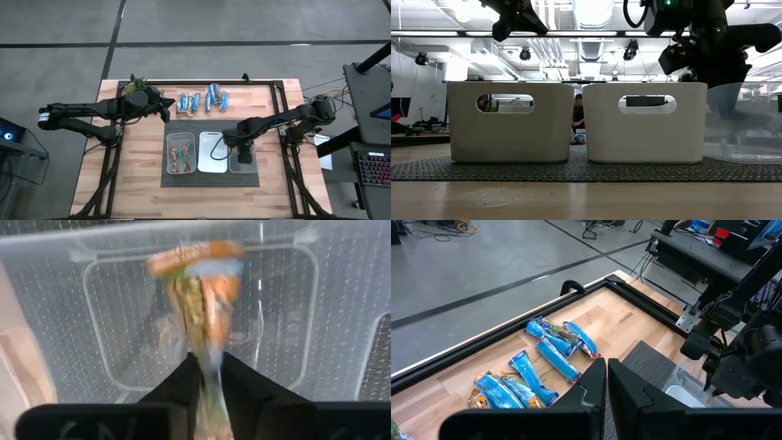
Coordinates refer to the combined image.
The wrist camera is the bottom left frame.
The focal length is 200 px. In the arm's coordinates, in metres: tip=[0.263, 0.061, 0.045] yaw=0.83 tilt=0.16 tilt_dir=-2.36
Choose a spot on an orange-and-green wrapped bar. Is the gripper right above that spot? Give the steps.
Orange-and-green wrapped bar: at (201, 299)
Spot straight below the gripper: (213, 362)
Gap right in the picture ≈ -0.008 m
Gap up in the picture ≈ 0.034 m
Picture right, in the arm's axes = (cos(yaw), sin(yaw)) = (cos(0.83), sin(0.83)) = (0.675, 0.738)
Picture up, in the arm's axes = (-sin(yaw), cos(yaw)) = (-0.738, 0.675)
Move = gap right × picture right + gap up × picture up = -0.008 × (0.675, 0.738) + 0.034 × (-0.738, 0.675) = (-0.030, 0.017) m
Target = tip + move = (0.263, 0.061) + (-0.030, 0.017) = (0.233, 0.078) m
Length of the move = √((-0.030)² + 0.017²) = 0.034 m
Lined up (within 0.02 m)? 0.034 ≥ 0.02, so no
